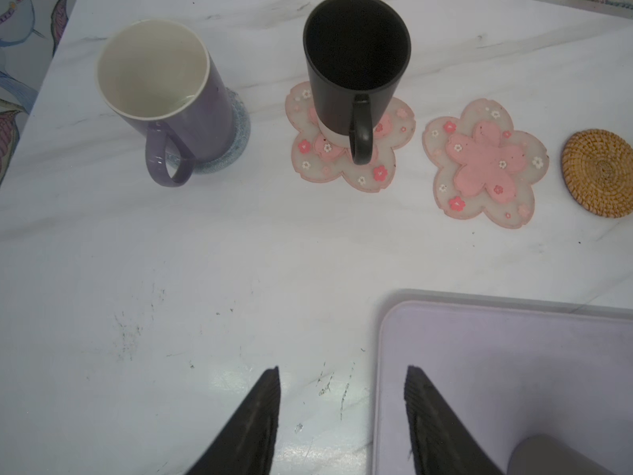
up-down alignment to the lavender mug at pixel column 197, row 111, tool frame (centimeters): up 7.2
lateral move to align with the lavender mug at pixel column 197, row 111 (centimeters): left 11.8
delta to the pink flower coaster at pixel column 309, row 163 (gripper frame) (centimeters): left 3.9, up 1.7 and forward 23.9
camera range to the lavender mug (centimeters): 21.6
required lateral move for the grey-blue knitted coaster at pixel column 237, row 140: left
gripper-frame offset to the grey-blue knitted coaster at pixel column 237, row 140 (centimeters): left 11.8, up 3.9 and forward 24.4
